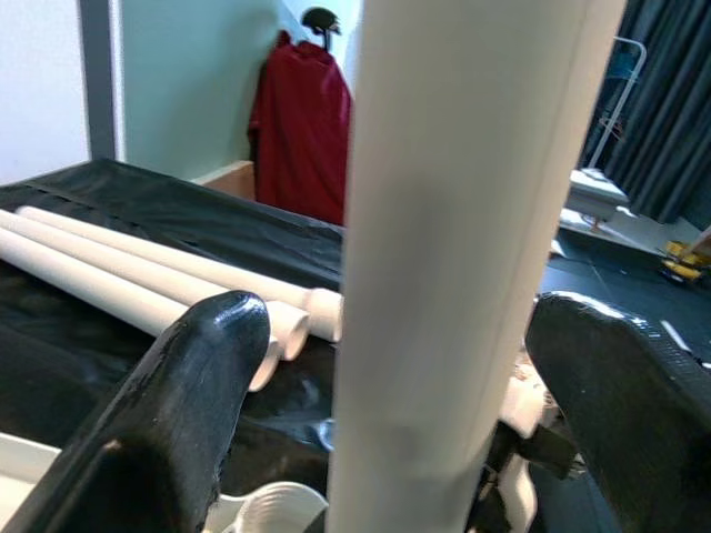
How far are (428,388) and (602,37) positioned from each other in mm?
60

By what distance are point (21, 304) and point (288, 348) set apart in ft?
0.79

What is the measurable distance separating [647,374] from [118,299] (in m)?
0.43

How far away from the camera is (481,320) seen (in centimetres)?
7.5

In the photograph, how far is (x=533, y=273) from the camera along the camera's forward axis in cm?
7.7

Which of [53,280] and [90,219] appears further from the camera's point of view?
[90,219]

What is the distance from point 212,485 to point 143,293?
0.37 metres

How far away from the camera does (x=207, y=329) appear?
76mm

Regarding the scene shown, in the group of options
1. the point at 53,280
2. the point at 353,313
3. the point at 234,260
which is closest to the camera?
the point at 353,313

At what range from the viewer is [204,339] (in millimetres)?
74

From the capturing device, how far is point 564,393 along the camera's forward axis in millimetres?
88

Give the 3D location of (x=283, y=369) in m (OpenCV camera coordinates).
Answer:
(-0.069, 0.091, 0.399)

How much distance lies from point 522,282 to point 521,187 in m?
0.02

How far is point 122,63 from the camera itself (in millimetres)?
901

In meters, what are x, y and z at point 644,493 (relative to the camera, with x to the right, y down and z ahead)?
(0.042, 0.034, 0.067)

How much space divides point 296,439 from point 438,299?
0.991 feet

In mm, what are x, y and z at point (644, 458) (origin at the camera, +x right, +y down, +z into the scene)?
(42, 28, 66)

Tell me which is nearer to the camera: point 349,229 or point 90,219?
point 349,229

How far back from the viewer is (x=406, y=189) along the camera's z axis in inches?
2.51

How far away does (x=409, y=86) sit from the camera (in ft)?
0.19

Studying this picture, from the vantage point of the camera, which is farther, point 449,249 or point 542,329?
point 542,329

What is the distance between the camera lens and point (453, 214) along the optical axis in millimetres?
64

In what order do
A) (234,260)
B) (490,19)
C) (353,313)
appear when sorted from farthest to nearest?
1. (234,260)
2. (353,313)
3. (490,19)
